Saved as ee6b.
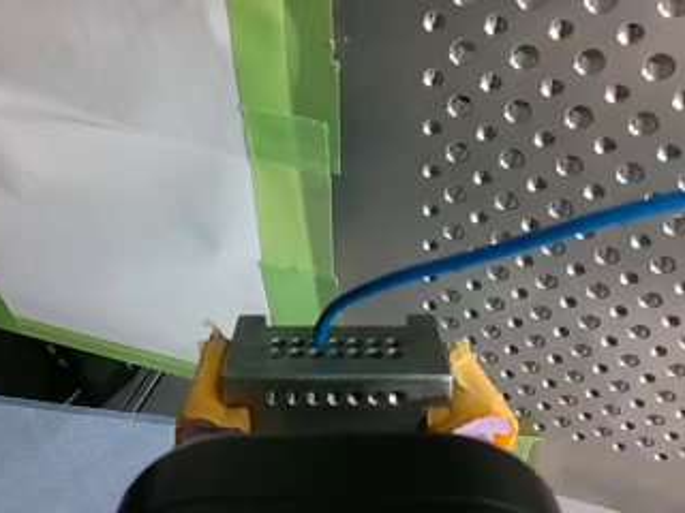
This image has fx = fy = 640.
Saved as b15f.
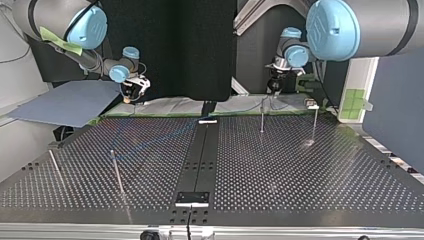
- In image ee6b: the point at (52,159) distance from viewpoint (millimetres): 359
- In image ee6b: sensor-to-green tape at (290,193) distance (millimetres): 296
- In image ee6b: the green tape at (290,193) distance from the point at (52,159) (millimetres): 154
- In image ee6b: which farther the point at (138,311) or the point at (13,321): point at (13,321)
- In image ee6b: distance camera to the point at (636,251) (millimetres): 255
